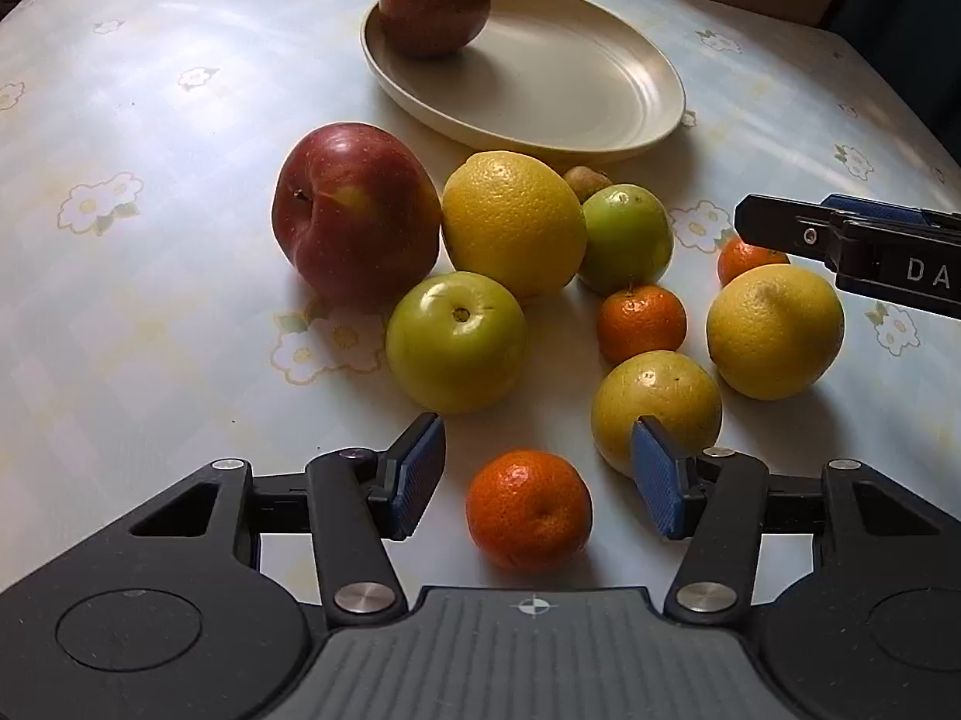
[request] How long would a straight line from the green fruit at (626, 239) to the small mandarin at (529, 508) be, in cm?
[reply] 11.8
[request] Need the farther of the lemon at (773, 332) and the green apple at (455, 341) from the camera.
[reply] lemon
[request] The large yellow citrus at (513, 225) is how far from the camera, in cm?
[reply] 20.2
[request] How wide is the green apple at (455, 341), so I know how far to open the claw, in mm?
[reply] 47
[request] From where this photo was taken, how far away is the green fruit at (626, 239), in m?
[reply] 0.230
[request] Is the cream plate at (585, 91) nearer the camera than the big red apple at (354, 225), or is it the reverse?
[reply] big red apple
